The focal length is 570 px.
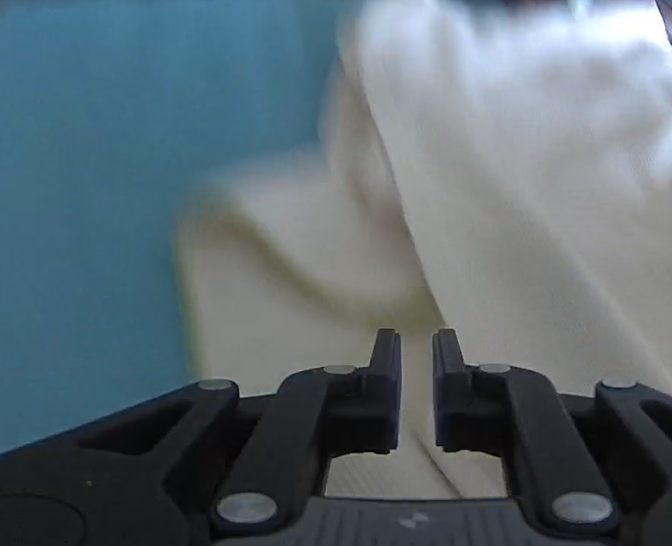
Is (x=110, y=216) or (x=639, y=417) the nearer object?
(x=639, y=417)

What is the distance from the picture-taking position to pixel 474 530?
0.191 ft

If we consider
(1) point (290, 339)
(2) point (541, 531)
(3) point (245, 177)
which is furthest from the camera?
(3) point (245, 177)

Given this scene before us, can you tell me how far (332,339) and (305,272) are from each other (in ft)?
0.101

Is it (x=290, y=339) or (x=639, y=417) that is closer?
(x=639, y=417)

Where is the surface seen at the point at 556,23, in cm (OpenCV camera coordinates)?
(16.3, -18.8, 38.0)

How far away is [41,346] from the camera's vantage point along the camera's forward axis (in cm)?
21.6

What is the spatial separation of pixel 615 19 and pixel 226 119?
31.1cm

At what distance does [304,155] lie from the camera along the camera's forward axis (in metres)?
0.305

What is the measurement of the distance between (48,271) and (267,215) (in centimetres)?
10.6

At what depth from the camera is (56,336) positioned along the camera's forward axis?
220 mm

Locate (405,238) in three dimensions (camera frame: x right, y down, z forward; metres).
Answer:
(0.031, -0.015, 0.253)

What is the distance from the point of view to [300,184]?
0.883ft

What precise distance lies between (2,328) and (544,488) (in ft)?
0.758

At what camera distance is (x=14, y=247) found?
244 millimetres

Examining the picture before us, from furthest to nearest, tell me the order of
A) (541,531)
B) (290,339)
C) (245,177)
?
(245,177) → (290,339) → (541,531)

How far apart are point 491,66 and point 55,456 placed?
0.338 meters

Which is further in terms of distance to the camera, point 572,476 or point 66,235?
point 66,235

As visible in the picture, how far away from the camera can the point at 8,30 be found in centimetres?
35.6

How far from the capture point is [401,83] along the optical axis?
0.302m

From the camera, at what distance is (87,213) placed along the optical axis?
10.32 inches

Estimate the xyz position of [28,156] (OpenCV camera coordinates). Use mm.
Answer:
(-173, -60, 281)
